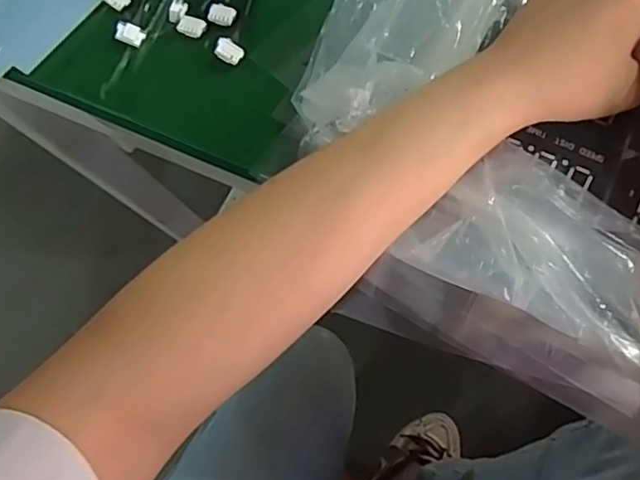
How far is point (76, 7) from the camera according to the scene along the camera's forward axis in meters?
0.370

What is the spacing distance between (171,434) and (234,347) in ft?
0.166

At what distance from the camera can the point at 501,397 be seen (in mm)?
951

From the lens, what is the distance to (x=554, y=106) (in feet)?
0.839

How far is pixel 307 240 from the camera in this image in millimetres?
275

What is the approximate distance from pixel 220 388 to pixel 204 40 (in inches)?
7.83

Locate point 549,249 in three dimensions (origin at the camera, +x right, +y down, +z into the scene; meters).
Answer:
(0.109, 0.004, 0.268)

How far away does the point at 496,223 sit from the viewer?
0.275m

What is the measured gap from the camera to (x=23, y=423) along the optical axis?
0.857 feet

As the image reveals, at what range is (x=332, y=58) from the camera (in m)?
0.338

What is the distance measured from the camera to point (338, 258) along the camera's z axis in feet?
0.911

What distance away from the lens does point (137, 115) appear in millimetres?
357

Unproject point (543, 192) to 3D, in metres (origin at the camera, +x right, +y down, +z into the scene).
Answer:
(0.113, -0.024, 0.280)

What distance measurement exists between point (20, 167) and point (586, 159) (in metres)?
1.087

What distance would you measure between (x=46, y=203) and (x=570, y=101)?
1130 millimetres

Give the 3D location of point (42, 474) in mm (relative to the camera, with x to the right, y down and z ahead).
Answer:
(-99, 84, 252)

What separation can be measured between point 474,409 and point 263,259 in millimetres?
793

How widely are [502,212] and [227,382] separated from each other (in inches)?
6.03
